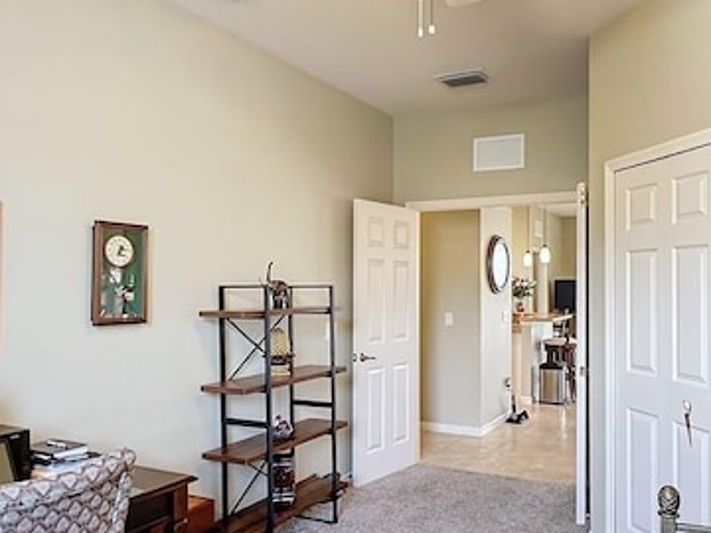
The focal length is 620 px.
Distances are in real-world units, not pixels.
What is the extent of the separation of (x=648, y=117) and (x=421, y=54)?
1480 millimetres

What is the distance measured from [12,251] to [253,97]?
170 centimetres

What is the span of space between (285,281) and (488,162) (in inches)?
74.0

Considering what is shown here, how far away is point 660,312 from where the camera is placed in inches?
109

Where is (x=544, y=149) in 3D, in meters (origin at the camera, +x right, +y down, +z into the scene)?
(1.43, -0.88, 4.56)

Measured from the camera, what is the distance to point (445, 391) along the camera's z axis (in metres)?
6.13

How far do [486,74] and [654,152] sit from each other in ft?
5.05

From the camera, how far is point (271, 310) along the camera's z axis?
340 centimetres

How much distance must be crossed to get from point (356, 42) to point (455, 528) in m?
2.89

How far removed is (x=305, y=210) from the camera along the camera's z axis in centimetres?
425

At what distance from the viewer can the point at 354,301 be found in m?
4.53

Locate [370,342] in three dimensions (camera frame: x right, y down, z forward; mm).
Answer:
(129, 565, 4611)

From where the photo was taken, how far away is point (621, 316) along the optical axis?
3.07 m

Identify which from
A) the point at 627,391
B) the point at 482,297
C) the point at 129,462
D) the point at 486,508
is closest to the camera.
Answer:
the point at 129,462

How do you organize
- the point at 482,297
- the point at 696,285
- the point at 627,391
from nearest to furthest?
the point at 696,285
the point at 627,391
the point at 482,297

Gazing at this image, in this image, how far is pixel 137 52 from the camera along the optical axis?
3.14 metres

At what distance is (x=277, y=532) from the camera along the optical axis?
3631 millimetres

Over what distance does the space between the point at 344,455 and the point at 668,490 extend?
3096 mm

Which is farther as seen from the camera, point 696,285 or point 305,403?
point 305,403

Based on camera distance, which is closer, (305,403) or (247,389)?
(247,389)

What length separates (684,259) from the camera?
2623mm

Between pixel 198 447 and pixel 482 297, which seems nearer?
pixel 198 447

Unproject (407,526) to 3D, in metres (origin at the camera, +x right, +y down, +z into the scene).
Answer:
(0.32, 1.55, 3.66)
